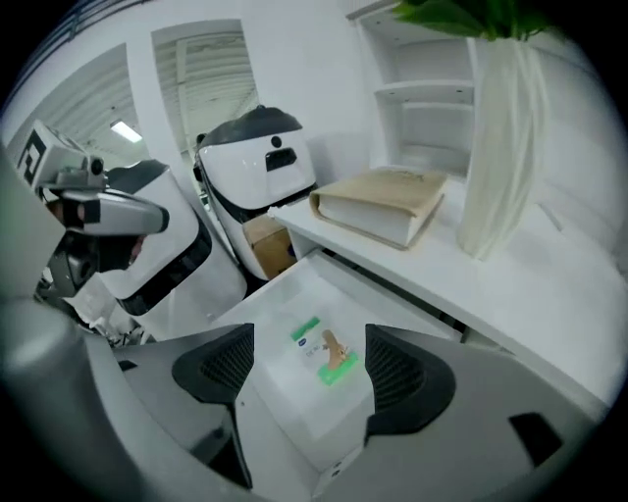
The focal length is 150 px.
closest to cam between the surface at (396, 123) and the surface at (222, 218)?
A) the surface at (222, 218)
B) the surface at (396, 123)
B) the surface at (396, 123)
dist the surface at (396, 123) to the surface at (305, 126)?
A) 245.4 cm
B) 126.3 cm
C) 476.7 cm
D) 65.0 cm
D) 65.0 cm
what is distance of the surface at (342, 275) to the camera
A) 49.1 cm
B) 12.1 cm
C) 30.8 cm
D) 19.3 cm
C) 30.8 cm
